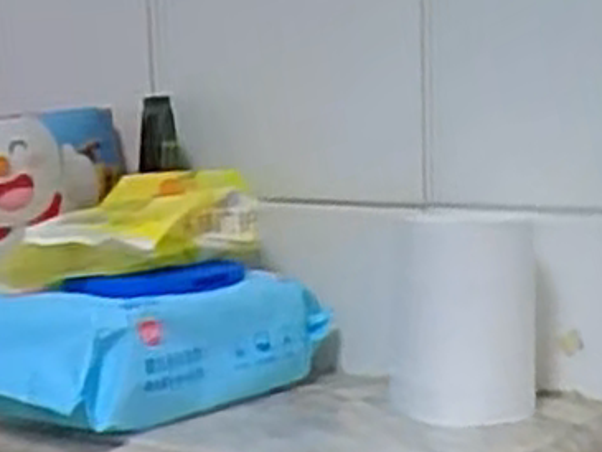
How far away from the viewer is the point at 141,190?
0.676 meters

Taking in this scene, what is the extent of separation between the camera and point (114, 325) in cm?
55.9

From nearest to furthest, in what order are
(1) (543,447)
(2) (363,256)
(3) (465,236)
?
(1) (543,447) → (3) (465,236) → (2) (363,256)

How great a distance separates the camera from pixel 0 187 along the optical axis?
66.3 cm

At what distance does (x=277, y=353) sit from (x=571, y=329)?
0.158 meters

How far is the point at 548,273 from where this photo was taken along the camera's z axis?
1.938ft

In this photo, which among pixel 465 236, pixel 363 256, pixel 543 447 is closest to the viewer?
pixel 543 447

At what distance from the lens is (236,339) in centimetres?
61.8

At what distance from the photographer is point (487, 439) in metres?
0.547

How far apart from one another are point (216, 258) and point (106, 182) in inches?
4.67

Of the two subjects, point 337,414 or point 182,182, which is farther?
point 182,182

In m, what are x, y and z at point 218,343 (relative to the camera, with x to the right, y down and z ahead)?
(-0.042, 0.060, 0.609)

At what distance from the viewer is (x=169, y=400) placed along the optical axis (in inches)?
22.67

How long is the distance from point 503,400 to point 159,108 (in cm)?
27.8

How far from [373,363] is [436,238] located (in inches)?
4.03

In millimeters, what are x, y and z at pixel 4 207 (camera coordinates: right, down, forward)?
(-165, -10, 677)

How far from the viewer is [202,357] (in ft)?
1.964

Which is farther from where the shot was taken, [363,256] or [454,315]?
[363,256]

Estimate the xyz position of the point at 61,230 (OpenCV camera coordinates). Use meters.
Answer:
(-0.120, 0.002, 0.608)

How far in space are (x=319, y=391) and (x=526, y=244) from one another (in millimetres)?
146

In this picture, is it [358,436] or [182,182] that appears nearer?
[358,436]

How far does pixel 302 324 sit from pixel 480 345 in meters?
0.105

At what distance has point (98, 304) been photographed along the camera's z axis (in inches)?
22.96
